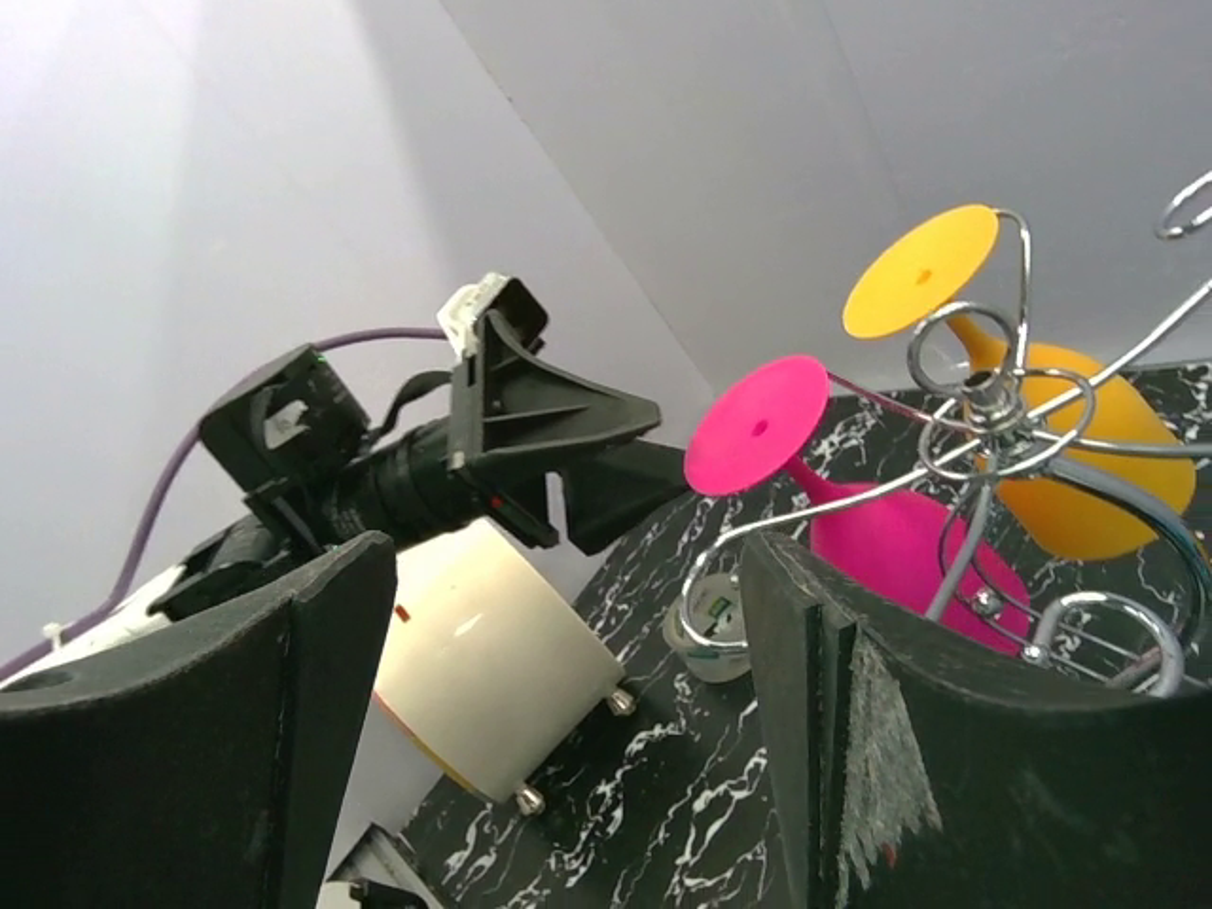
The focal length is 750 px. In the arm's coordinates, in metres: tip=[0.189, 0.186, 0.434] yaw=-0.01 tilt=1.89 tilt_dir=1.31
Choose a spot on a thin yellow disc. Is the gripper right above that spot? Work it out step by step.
Thin yellow disc: at (923, 269)
Where the gripper would land: below the image
Gap right in the image ~ 0.129 m
Gap up in the image ~ 0.202 m
Image right, in the arm's axes = (cos(yaw), sin(yaw)) = (cos(-0.01), sin(-0.01)) = (1.000, -0.010)
Image up, in the arm's axes = (-sin(yaw), cos(yaw)) = (0.010, 1.000)
Move = gap right * image right + gap up * image up = 0.129 * (1.000, -0.010) + 0.202 * (0.010, 1.000) = (0.131, 0.201) m
Target = tip + move = (0.189, 0.186) + (0.131, 0.201) = (0.320, 0.387) m
Distance to move = sqrt(0.131**2 + 0.201**2) = 0.240 m
Lined up (within 0.02 m)? 0.240 >= 0.02, so no
